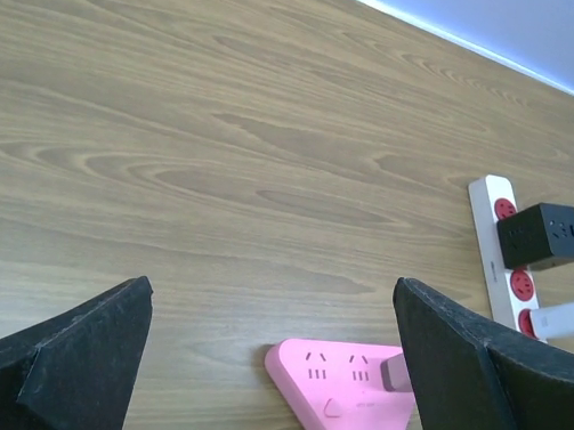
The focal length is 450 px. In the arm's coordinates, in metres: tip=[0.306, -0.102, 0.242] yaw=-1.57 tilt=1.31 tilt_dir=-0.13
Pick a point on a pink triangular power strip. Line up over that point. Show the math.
Pink triangular power strip: pixel (354, 420)
Spot straight below the gripper: (157, 363)
Offset right in the image ≈ 0.151 m
Offset up in the image ≈ -0.042 m
Image right, in the arm's axes = (cos(yaw), sin(yaw)) = (cos(-1.57), sin(-1.57)) = (0.001, -1.000)
Image up, in the arm's axes = (-sin(yaw), cos(yaw)) = (1.000, 0.001)
Move = offset right × image right + offset up × image up = 0.151 × (0.001, -1.000) + (-0.042) × (1.000, 0.001) = (-0.042, -0.151) m
Target = tip + move = (0.306, -0.102) + (-0.042, -0.151) = (0.264, -0.253) m
Distance to move = √((-0.042)² + (-0.151)²) = 0.157 m
Lined up to begin with (within 0.02 m)? 0.157 ≥ 0.02, so no
